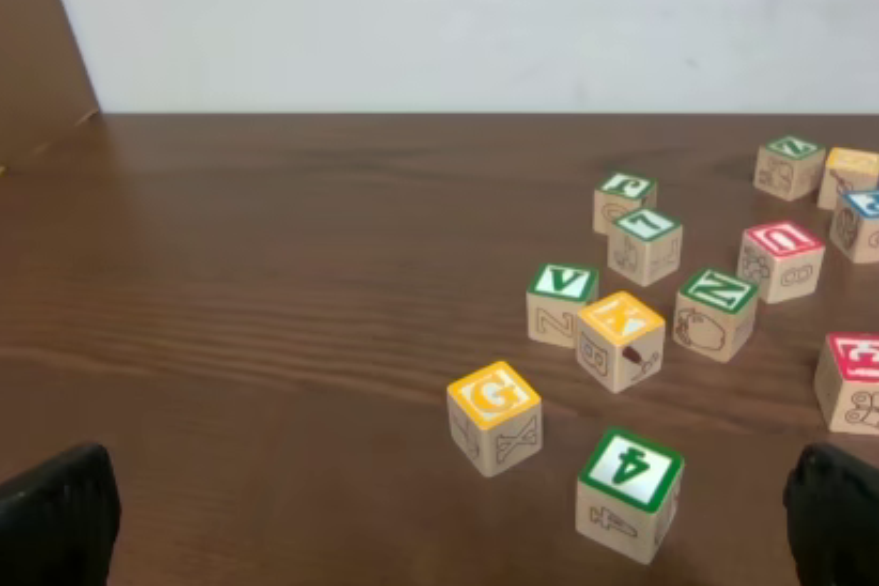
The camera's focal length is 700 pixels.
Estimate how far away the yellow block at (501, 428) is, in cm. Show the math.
Physical span ≈ 4.3 cm
Opposite edges: (473, 372), (519, 464)
Apparent span = √((519 − 473)² + (464 − 372)²) = 103 px
Depth = focal length × physical span ÷ apparent span = 700 × 4.3 ÷ 103 = 29.2 cm
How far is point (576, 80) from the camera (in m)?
0.600
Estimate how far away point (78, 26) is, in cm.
68.7
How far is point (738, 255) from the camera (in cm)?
40.8
